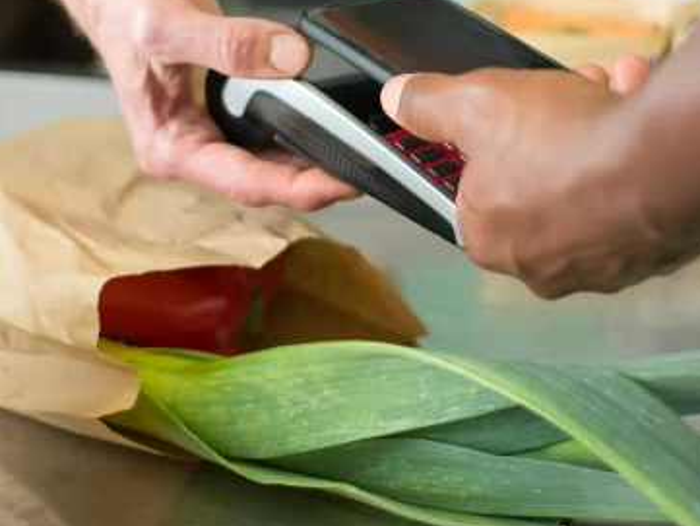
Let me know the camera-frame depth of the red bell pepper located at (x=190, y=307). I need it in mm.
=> approximately 1053 millimeters
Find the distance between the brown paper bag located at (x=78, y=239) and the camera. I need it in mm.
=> approximately 1057 millimeters
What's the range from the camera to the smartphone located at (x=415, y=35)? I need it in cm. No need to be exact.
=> approximately 104 centimeters
